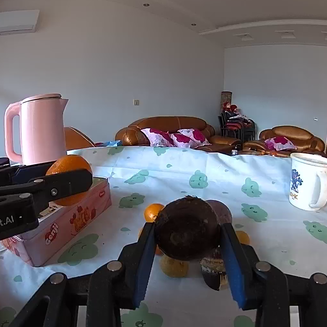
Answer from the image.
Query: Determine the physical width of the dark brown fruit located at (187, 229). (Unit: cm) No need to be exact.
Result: 4
